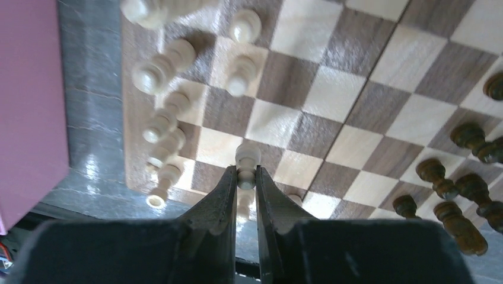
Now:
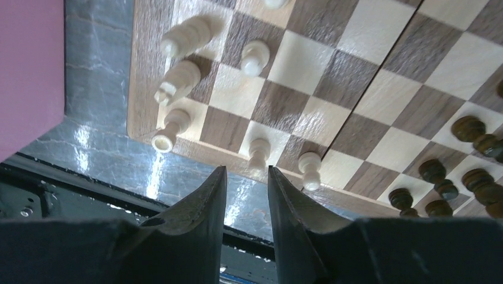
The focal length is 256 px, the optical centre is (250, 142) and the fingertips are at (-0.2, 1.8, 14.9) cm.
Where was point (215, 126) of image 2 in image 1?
[203, 177]
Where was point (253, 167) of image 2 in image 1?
[238, 215]
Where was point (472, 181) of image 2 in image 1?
[442, 213]
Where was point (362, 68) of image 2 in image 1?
[328, 125]
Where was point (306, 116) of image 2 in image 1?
[284, 165]
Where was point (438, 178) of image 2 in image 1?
[409, 213]
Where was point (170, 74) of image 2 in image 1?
[156, 149]
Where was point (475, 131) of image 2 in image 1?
[435, 174]
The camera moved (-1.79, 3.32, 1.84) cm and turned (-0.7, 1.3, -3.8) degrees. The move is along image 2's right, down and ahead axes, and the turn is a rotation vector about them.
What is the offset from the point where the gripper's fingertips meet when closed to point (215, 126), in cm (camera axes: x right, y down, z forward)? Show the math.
Match in image 1: (203, 177)
Lens distortion: small
Without the rotation = (203, 177) rotated by (0.7, -1.3, 3.8) degrees = (195, 171)
Shift in y = 171 - 126 = 45 px
Pixels from centre = 171 - 142 = 29 px
Depth = (focal length · move down - pixels from centre · move ahead) / shift = (256 · 3.32 - 29 · 1.84) / 45 = (849.92 - 53.36) / 45 = 796.56 / 45 = 17.7 cm
Right of the camera = (x - centre x) · depth / focal length = (215 - 250) · 17.7 / 256 = -2.4 cm
Down from the camera = (y - centre y) · depth / focal length = (126 - 142) · 17.7 / 256 = -1.1 cm
Offset = (right, down, depth) - fingertips = (-2.4, -1.1, 17.7) - (-0.2, 1.8, 14.9) = (-2.2, -2.9, 2.8) cm
Is that point where the fingertips would close? no
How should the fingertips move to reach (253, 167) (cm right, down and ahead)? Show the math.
Match in image 1: (238, 215)
Lens distortion: small
Without the rotation = (238, 215) rotated by (0.7, -1.3, 3.8) degrees = (228, 211)
Shift in y = 211 - 167 = 44 px
Pixels from centre = 211 - 142 = 69 px
Depth = (focal length · move down - pixels from centre · move ahead) / shift = (256 · 3.32 - 69 · 1.84) / 44 = (849.92 - 126.96) / 44 = 722.96 / 44 = 16.4 cm
Right of the camera = (x - centre x) · depth / focal length = (253 - 250) · 16.4 / 256 = 0.2 cm
Down from the camera = (y - centre y) · depth / focal length = (167 - 142) · 16.4 / 256 = 1.6 cm
Offset = (right, down, depth) - fingertips = (0.2, 1.6, 16.4) - (-0.2, 1.8, 14.9) = (0.4, -0.2, 1.5) cm
Is that point where the fingertips would close? maybe
